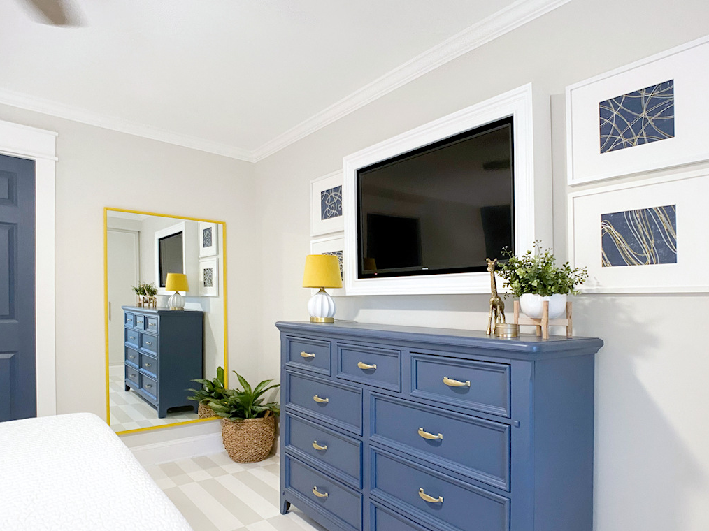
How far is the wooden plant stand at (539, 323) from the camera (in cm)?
170.5
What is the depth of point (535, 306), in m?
1.686
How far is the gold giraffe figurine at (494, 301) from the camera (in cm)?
185.4
